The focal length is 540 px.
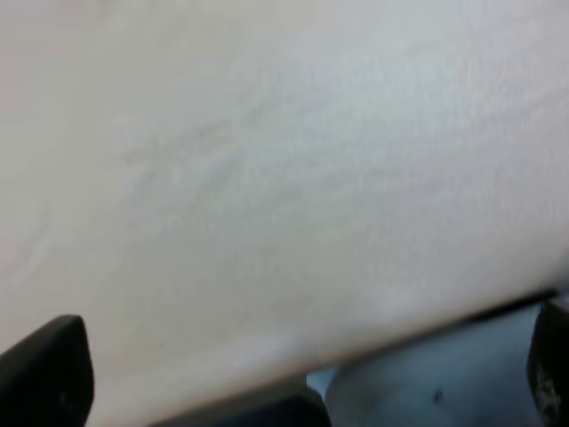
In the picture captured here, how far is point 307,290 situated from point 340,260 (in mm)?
27

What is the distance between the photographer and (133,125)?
305 mm

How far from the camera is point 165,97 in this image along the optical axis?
311mm

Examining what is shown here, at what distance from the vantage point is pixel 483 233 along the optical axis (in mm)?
323

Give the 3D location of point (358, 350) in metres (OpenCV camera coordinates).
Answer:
(0.044, 0.083, 0.320)

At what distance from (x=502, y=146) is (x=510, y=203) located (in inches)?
1.35

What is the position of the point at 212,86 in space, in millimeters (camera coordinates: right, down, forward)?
(-41, -71, 314)

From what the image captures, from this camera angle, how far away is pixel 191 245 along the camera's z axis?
313mm

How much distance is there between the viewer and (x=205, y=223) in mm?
310

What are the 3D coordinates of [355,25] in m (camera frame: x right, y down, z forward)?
(0.042, -0.108, 0.320)

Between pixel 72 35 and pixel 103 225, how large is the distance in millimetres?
108

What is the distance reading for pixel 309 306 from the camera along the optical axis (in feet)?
1.053

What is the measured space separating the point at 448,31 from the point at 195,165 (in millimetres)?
168

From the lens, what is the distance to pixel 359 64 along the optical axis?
0.319 m

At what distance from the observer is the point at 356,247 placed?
1.037 ft

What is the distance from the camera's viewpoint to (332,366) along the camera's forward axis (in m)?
0.322

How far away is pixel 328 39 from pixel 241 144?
0.082m

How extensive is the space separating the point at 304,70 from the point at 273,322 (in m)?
0.150
